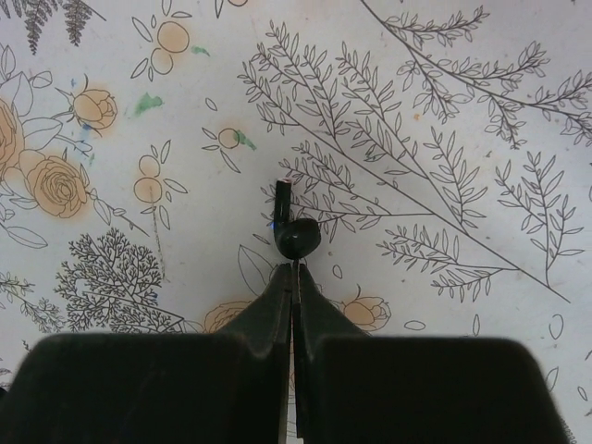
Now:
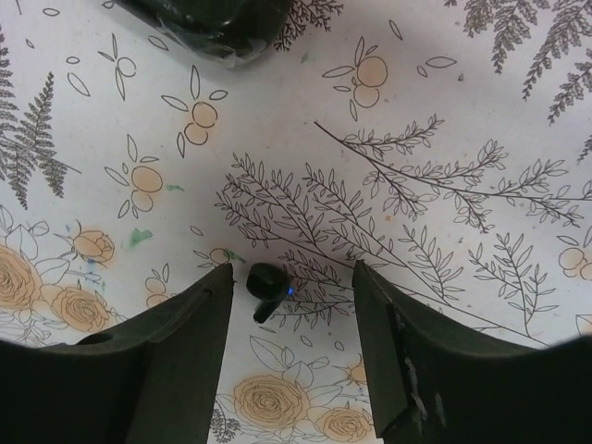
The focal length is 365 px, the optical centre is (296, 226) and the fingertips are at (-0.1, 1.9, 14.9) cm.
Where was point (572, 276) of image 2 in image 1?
out of view
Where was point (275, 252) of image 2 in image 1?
[289, 142]
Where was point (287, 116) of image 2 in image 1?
out of view
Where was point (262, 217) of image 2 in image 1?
[284, 98]
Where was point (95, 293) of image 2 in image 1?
[80, 168]
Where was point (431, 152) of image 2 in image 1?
[472, 47]
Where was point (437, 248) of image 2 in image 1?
[462, 160]
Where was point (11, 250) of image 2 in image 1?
[2, 101]
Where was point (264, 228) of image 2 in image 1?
[284, 110]
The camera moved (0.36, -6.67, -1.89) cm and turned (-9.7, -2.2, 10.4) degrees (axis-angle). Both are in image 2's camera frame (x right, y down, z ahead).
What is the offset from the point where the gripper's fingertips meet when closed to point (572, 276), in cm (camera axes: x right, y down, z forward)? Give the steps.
Match in image 1: out of view, so can't triangulate
Estimated depth ≈ 14.3 cm
Right of the camera ≈ 11.0 cm
Down from the camera ≈ 2.0 cm
Offset = (right, down, depth) - fingertips = (11.0, 2.0, 14.3) - (-0.1, 1.9, 14.9) = (11.1, 0.1, -0.6) cm
Would the fingertips close on that exact spot? no
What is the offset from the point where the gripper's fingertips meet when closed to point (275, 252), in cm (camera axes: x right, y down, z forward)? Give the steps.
Match in image 1: (289, 142)
Lens distortion: small
Corrected for the turn = (289, 142) rotated by (9.7, 2.2, -10.4) degrees = (281, 76)
Parallax in y = 76 - 252 = -176 px
Pixels from centre = 76 - 226 = -150 px
Depth = (focal length · move down - pixels from centre · move ahead) / parallax = (365 · (-6.67) - (-150) · (-1.89)) / (-176) = (-2434.55 - 283.5) / (-176) = -2718.05 / (-176) = 15.4 cm
Right of the camera = (x - centre x) · depth / focal length = (275 - 296) · 15.4 / 365 = -0.9 cm
Down from the camera = (y - centre y) · depth / focal length = (252 - 226) · 15.4 / 365 = 1.1 cm
Offset = (right, down, depth) - fingertips = (-0.9, 1.1, 15.4) - (-0.1, 1.9, 14.9) = (-0.8, -0.8, 0.5) cm
Would the fingertips close on that exact spot? maybe
